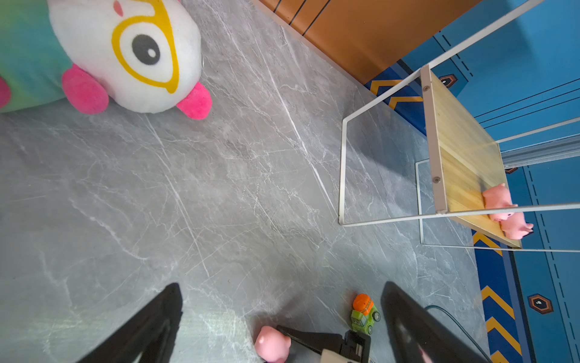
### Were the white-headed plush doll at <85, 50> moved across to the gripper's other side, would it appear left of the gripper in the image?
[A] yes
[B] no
B

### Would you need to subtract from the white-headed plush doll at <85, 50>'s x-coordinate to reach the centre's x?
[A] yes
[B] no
B

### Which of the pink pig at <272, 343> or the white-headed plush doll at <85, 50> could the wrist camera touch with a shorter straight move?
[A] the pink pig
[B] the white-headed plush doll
B

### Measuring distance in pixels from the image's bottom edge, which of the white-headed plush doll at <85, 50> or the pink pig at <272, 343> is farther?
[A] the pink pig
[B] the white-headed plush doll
B

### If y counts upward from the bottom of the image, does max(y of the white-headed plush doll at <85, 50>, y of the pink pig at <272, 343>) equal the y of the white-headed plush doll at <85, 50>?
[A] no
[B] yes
B

